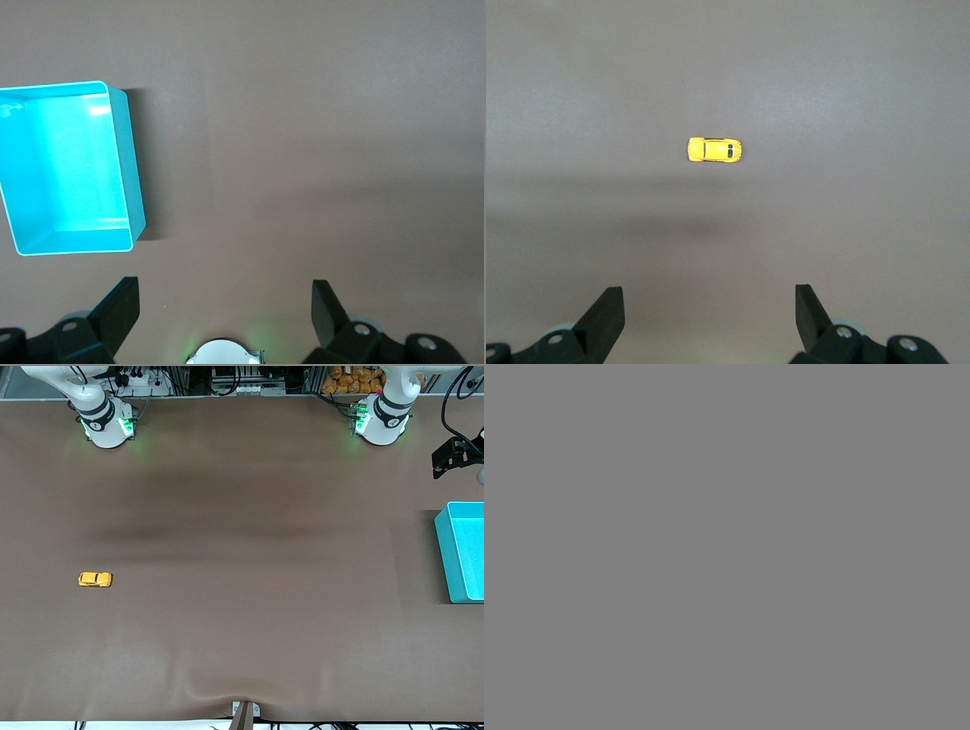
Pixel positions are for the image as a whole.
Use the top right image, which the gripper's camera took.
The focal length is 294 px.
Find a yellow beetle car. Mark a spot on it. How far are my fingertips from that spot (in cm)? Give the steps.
Where the fingertips would meet: at (710, 290), depth ≈ 16.4 cm
Yellow beetle car: at (714, 149), depth ≈ 55.6 cm
Ahead = object depth - fingertip depth = 55.6 - 16.4 = 39.2 cm
Right of the fingertips ≈ -1.8 cm
Down from the fingertips ≈ -12.4 cm
Straight-line distance = √(ahead² + right² + down²) = √(39.2² + (-1.8)² + (-12.4)²) = 41.2 cm
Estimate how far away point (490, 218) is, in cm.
64.7
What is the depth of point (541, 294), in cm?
66.5
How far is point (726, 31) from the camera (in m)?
0.560
